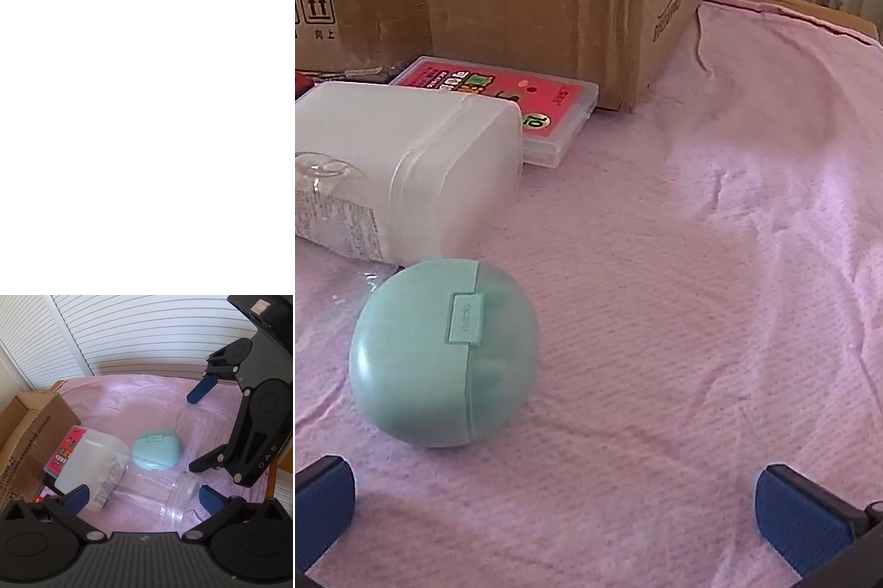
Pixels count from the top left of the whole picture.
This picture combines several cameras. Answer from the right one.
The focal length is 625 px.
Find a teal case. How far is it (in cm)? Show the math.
Position in the image: (444, 364)
Edges: (350, 353), (537, 353)
Apparent span = 537 - 350 = 187 px
Actual span: about 5.0 cm
Distance = focal length * actual span / apparent span = 625 * 5.0 / 187 = 16.7 cm
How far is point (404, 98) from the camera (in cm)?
20.5
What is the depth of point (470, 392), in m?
0.15
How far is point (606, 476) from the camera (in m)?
0.15
